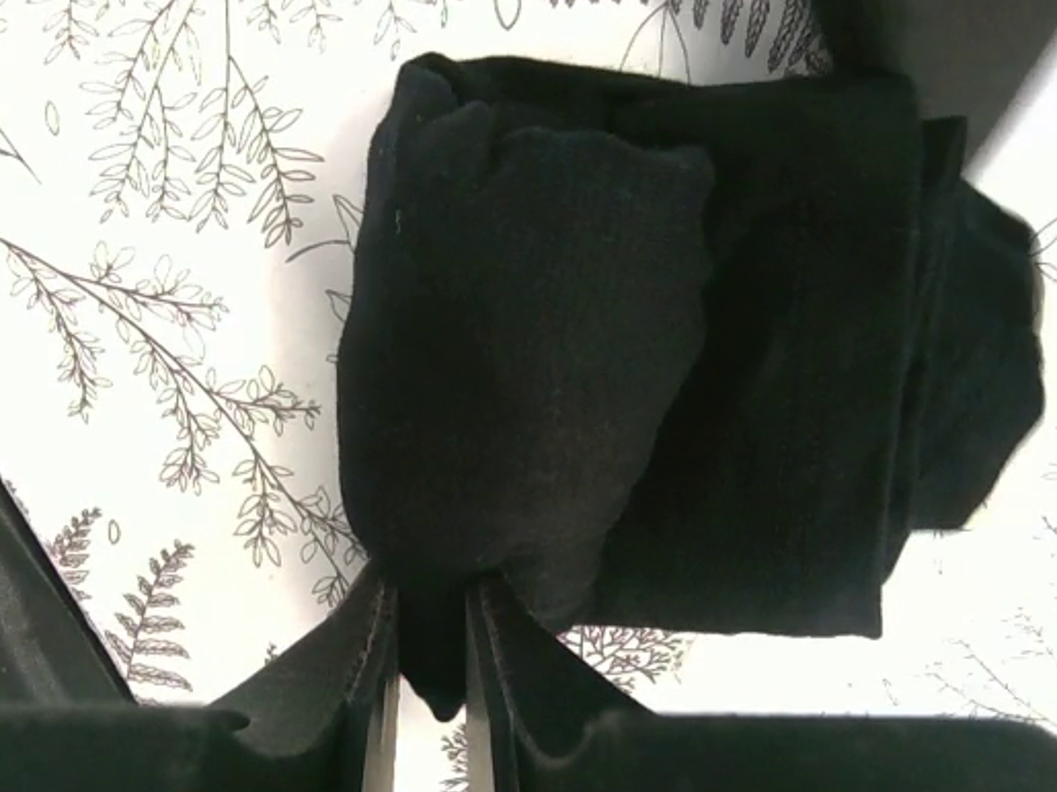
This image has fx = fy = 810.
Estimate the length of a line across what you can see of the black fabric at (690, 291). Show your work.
True size: about 8.5 cm
Endpoints: (690, 87), (690, 628)
Size in the image = 628 - 87 = 541 px
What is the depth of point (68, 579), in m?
0.17
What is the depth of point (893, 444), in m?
0.12
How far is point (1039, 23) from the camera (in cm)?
11.9
